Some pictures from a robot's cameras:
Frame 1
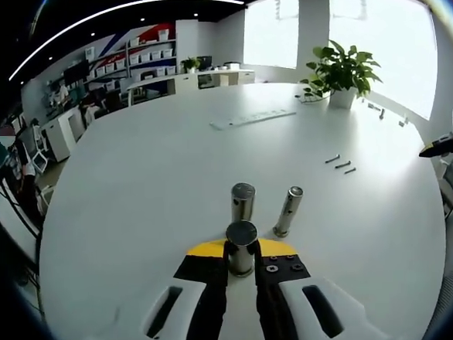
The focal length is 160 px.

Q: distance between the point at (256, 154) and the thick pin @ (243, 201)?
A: roughly 17.7 cm
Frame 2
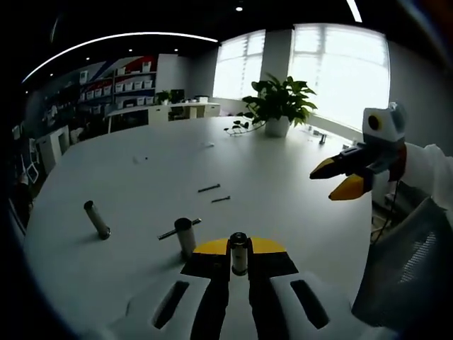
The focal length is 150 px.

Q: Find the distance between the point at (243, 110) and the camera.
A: The camera is 315.0 cm from the point at (243, 110).
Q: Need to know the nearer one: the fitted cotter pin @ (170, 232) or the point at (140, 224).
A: The fitted cotter pin @ (170, 232) is in front.
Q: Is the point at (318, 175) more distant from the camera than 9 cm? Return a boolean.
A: True
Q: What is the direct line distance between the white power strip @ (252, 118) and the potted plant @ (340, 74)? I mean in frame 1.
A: They're about 54.5 cm apart.
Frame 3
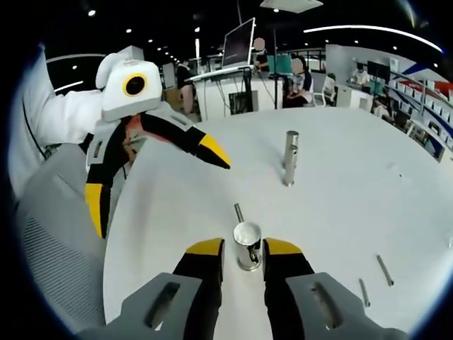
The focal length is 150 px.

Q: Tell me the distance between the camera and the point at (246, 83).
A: It's 71.4 cm away.
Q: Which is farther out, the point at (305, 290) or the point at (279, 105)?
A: I'd go with the point at (279, 105).
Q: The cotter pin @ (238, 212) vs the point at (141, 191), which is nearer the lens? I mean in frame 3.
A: The cotter pin @ (238, 212) sits closer.
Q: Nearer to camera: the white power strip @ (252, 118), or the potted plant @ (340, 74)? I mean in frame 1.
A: The white power strip.
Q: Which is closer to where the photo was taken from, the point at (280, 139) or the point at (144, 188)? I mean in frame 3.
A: It looks like the point at (144, 188) is nearer.
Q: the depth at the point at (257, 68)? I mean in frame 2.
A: It's 261.0 cm away.
